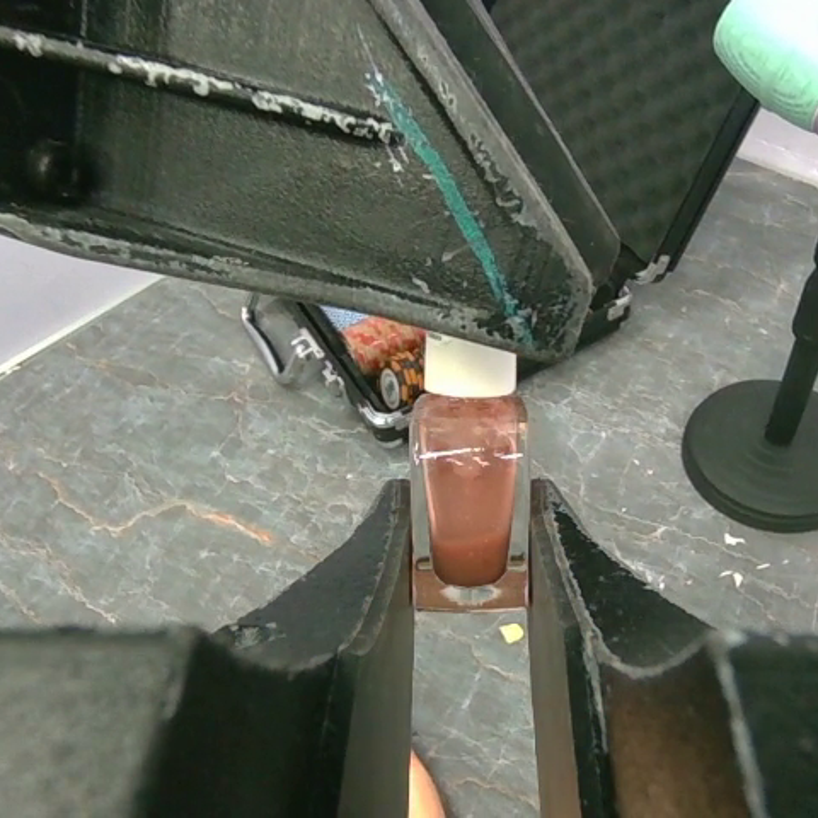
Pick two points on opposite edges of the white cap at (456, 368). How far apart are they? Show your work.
Real span ≈ 1.6 cm
Edge pixels: (425, 361), (515, 381)
Span in the image = √((515 - 425)² + (381 - 361)²) = 92 px
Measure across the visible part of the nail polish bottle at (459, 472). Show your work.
Real span ≈ 1.9 cm
Edge pixels: (413, 472), (527, 472)
Span in the image = 527 - 413 = 114 px
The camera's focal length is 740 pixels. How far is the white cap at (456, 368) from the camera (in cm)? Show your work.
Depth = focal length · real span / span in the image = 740 · 1.6 / 92 = 12.9 cm
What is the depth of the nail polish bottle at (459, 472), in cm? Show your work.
Depth = focal length · real span / span in the image = 740 · 1.9 / 114 = 12.3 cm
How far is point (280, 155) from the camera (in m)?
0.097
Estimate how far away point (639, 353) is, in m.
0.531
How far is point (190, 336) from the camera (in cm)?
58.6
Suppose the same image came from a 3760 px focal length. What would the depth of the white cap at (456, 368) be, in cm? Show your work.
Depth = focal length · real span / span in the image = 3760 · 1.6 / 92 = 65.4 cm
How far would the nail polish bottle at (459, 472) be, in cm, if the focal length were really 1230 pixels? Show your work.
Depth = focal length · real span / span in the image = 1230 · 1.9 / 114 = 20.5 cm
